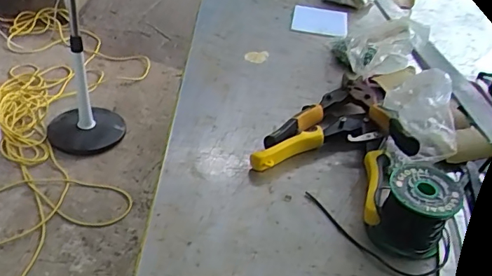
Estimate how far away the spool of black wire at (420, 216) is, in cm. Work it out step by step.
Endpoints: (436, 167), (397, 255)
Physical size ≈ 9.6 cm
Size in the image = √((436 − 397)² + (255 − 167)²) = 96 px
Focal length ≈ 490 px
Depth = focal length × physical size ÷ size in the image = 490 × 9.6 ÷ 96 = 49.0 cm
